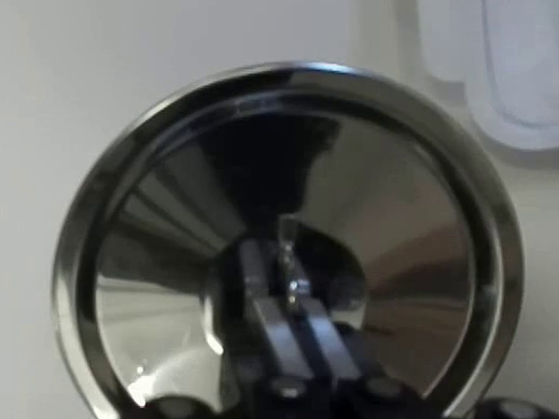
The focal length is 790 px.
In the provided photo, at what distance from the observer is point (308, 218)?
0.179 meters

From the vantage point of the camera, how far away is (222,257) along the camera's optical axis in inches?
7.08

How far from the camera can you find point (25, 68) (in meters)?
0.273

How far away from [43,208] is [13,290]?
1.32 inches

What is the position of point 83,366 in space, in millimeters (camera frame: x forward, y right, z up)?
(182, -46, -37)

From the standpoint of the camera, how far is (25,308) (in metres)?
0.281

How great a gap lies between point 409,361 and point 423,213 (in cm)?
3.4

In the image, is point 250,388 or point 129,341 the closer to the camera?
point 250,388

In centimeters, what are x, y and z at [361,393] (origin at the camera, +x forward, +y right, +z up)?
(13.2, 1.3, -3.0)

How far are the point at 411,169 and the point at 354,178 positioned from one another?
12 mm

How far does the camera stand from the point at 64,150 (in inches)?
10.79

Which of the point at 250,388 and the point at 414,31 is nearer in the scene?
the point at 250,388

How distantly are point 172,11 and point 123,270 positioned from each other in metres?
0.117

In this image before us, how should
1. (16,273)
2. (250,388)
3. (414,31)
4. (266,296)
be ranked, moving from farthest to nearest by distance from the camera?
(16,273)
(414,31)
(266,296)
(250,388)

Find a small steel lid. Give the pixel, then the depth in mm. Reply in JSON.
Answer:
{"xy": [161, 307], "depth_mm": 182}

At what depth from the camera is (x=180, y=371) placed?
0.601ft

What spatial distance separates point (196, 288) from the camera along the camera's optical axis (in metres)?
0.181

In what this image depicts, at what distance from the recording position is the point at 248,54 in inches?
10.40
